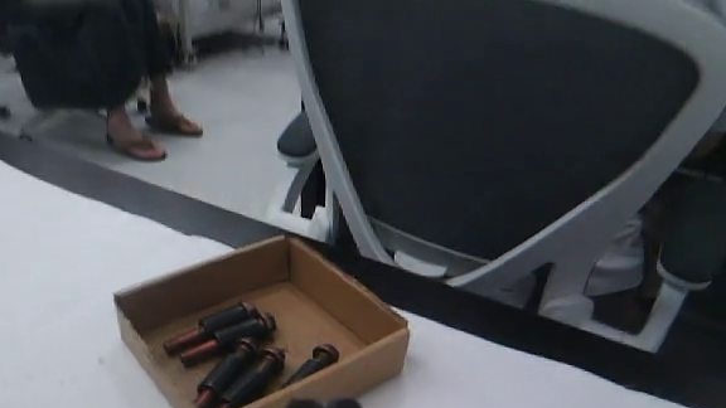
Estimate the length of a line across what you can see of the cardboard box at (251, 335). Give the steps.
Real span ≈ 16.6 cm
Endpoints: (159, 387), (353, 280)
Span in the image = √((353 − 159)² + (387 − 280)²) = 222 px
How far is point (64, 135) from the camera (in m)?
2.64
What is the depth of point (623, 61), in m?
0.56
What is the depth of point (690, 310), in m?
0.85
